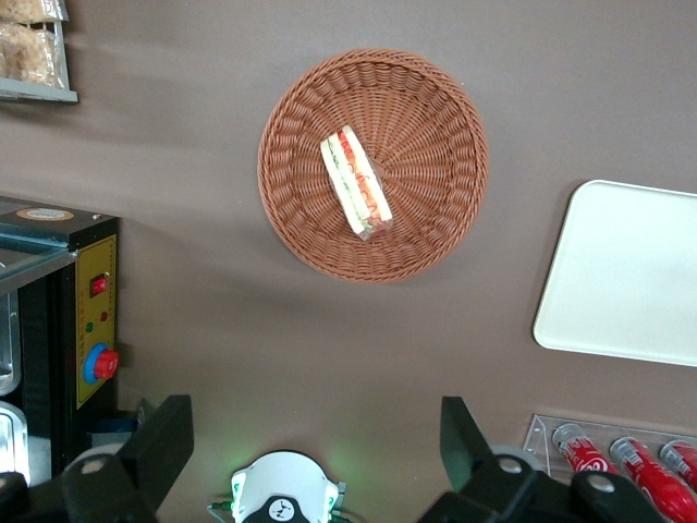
(1) i need the depth for point (184, 496)
No need to be exact. Tell me briefly.
Solution: Looks like 76 centimetres.
(2) i need the depth for point (223, 309)
No need to be exact. Tell me briefly.
Solution: Looks like 65 centimetres.
(3) i need the depth for point (564, 308)
No need to be exact. Tell me briefly.
Solution: Looks like 65 centimetres.
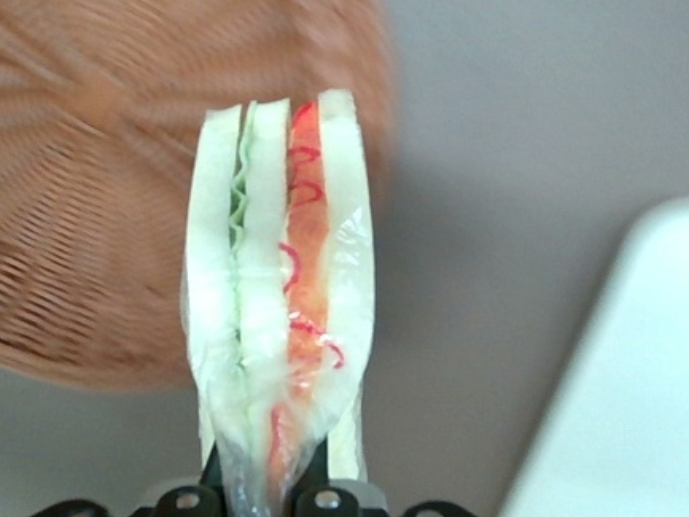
(4) i need the depth for point (10, 69)
No need to be exact. Tell me briefly.
Solution: Looks like 32 centimetres.
(5) i need the depth for point (397, 186)
No need to be exact. Tell me briefly.
Solution: Looks like 34 centimetres.
(6) i need the depth for point (661, 430)
No need to be exact. Tell me briefly.
Solution: Looks like 37 centimetres.
